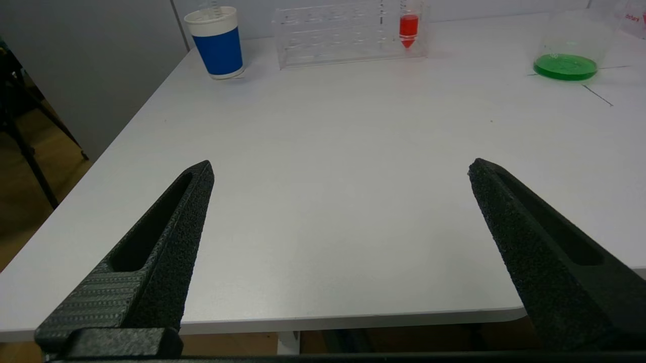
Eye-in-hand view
Seen from the camera, point (312,21) lies further off than point (606,46) by about 228 millimeters.
Point (323,109) appears at a camera distance of 419 millimeters.
Along the camera's viewing axis, point (433,110) is 390 millimeters out.
Measured from the camera, the farther of point (180,104) and point (73,129) is point (73,129).
Point (160,107) lies at roughly 473 millimeters from the camera.
A straight line from point (73,129) to point (606,46) would be 1193 millimeters long.
